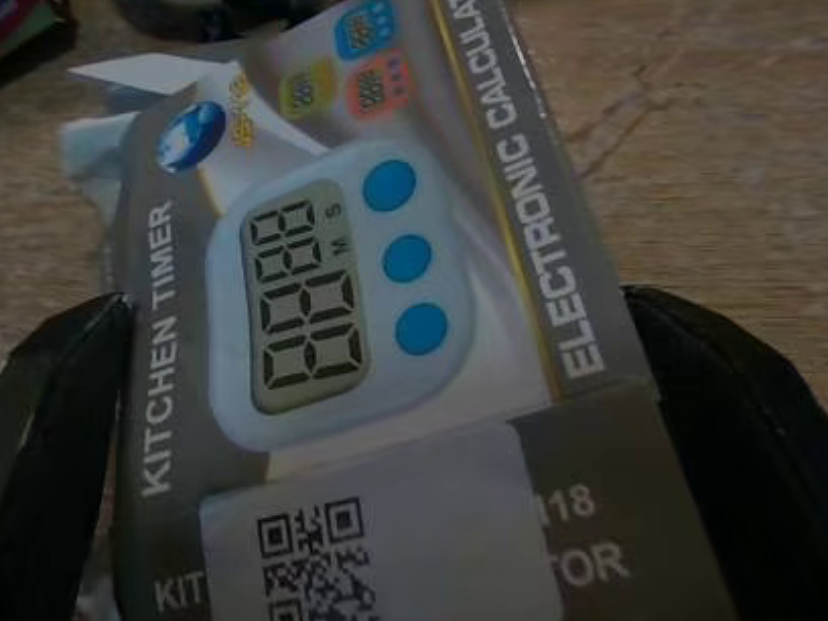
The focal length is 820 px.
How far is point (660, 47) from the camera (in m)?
0.161
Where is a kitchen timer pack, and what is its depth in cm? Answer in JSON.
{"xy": [398, 473], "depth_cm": 8.7}
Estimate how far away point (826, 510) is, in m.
0.068
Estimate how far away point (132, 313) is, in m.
0.117
